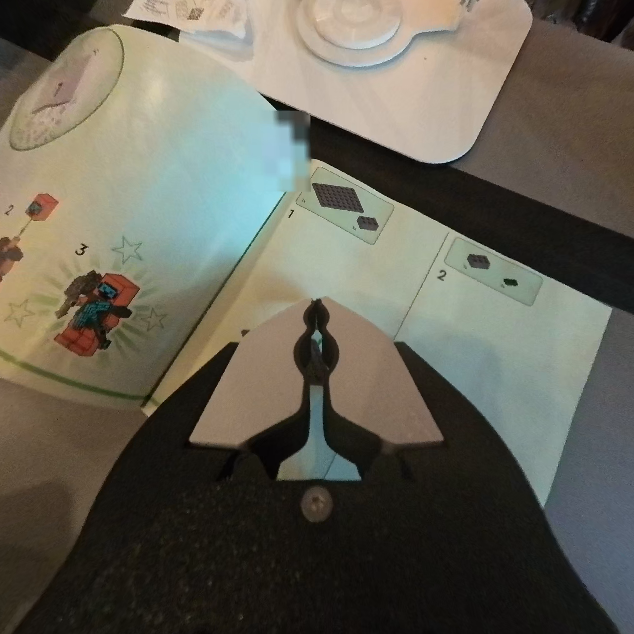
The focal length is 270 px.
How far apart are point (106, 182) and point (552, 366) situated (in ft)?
0.798

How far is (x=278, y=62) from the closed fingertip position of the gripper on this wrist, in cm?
18.1

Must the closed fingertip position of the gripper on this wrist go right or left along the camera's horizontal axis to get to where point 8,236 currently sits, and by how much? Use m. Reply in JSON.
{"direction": "left", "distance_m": 0.142}

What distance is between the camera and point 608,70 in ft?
0.617

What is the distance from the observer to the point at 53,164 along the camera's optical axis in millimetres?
129

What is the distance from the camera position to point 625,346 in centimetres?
14.8

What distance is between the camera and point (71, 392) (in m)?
0.115

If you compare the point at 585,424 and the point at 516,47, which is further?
the point at 516,47

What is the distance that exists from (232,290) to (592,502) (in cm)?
21.5

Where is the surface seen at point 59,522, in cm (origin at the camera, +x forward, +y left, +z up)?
(13.4, 13.0, -10.4)

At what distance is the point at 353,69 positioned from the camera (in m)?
0.188

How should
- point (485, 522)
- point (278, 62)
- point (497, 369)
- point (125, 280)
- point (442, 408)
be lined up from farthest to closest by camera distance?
1. point (278, 62)
2. point (497, 369)
3. point (125, 280)
4. point (442, 408)
5. point (485, 522)

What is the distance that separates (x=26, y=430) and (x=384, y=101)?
0.963ft

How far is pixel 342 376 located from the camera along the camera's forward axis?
8.2 centimetres

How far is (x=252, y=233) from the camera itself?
0.514ft

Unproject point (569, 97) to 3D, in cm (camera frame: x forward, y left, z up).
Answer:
(18.4, -17.5, 15.1)

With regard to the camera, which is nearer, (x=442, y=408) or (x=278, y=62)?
(x=442, y=408)

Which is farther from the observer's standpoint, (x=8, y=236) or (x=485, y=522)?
(x=8, y=236)

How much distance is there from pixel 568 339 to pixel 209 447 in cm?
18.6

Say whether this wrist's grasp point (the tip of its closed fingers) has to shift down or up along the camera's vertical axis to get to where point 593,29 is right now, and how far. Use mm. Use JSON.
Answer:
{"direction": "up", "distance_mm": 1175}

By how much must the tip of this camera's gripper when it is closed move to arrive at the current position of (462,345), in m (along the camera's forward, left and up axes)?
(0.003, -0.080, -0.025)

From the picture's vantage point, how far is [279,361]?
0.288ft

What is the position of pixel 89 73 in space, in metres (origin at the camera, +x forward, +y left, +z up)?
(0.143, 0.122, 0.131)

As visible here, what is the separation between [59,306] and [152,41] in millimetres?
146

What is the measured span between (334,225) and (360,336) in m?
0.089

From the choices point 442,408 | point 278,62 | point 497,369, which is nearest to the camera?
point 442,408

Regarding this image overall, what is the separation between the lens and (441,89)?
18.3 centimetres
